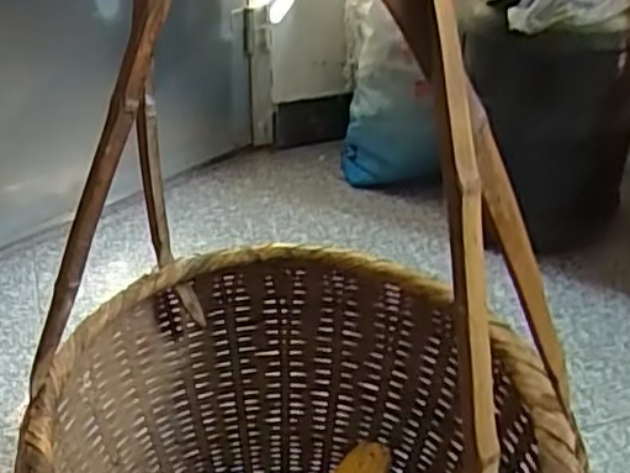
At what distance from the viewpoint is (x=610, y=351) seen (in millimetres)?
1082

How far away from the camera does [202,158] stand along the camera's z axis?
4.850ft

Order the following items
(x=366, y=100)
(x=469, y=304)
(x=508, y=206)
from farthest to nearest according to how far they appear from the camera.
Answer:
1. (x=366, y=100)
2. (x=508, y=206)
3. (x=469, y=304)

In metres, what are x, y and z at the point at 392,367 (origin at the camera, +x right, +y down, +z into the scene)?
(0.072, 0.125, 0.767)

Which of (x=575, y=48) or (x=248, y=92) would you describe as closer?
(x=575, y=48)

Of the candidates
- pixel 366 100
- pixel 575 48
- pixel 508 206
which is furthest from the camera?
pixel 366 100

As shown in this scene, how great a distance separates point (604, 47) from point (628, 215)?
327mm

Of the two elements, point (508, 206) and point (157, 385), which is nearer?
point (508, 206)

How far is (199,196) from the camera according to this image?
1.391 meters

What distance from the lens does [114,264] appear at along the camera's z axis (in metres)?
1.239

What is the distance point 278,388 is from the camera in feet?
2.628

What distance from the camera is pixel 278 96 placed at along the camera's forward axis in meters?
1.558

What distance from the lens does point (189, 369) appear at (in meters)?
0.764

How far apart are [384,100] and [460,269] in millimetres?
1050

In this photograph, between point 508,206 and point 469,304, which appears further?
point 508,206

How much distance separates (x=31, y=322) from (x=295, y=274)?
51.6cm

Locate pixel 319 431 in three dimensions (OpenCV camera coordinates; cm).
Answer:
(0.5, 20.1, 80.9)

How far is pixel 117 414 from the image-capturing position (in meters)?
0.708

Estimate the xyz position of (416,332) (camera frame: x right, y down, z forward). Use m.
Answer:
(0.088, 0.088, 0.735)

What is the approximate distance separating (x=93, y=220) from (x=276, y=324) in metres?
0.309

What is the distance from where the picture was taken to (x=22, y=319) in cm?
107.7

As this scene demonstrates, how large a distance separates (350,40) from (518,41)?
381 millimetres

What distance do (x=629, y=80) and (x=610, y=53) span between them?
2.08 inches
